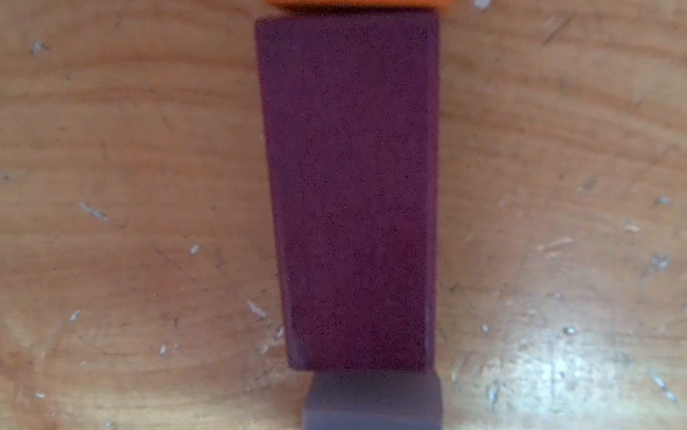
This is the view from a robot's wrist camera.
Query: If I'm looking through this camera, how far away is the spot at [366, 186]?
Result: Roughly 7.4 centimetres
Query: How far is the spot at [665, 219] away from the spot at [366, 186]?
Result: Roughly 6.0 centimetres
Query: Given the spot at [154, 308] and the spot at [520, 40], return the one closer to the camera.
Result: The spot at [520, 40]
